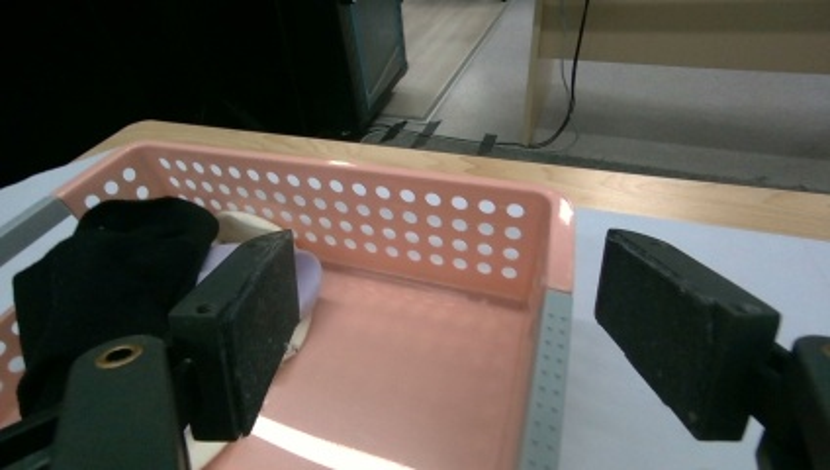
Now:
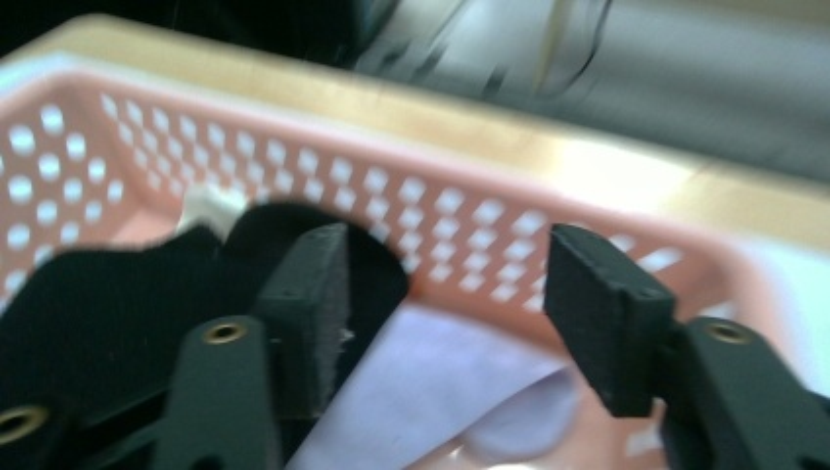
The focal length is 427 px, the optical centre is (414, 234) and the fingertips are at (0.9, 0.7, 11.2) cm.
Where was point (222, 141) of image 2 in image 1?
[238, 176]
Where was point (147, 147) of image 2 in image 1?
[189, 188]
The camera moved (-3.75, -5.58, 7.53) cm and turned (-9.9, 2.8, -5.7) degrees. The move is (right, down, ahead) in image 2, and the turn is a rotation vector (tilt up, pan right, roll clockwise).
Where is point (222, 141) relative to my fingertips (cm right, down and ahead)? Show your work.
In image 1: (238, 176)
Lens distortion: small
Without the rotation = (238, 176) rotated by (9.9, -2.8, 5.7) degrees = (216, 76)
Parallax in y = 76 - 141 = -65 px
Pixels from centre = 76 - 234 = -158 px
Depth = (focal length * move down - pixels from centre * move ahead) / parallax = (427 * (-5.58) - (-158) * 7.53) / (-65) = (-2382.66 - (-1189.74)) / (-65) = -1192.92 / (-65) = 18.4 cm
Right of the camera = (x - centre x) * depth / focal length = (222 - 414) * 18.4 / 427 = -8.3 cm
Down from the camera = (y - centre y) * depth / focal length = (141 - 234) * 18.4 / 427 = -4.0 cm
Offset = (right, down, depth) - fingertips = (-8.3, -4.0, 18.4) - (0.9, 0.7, 11.2) = (-9.2, -4.7, 7.2) cm
Would the fingertips close on that exact spot? no
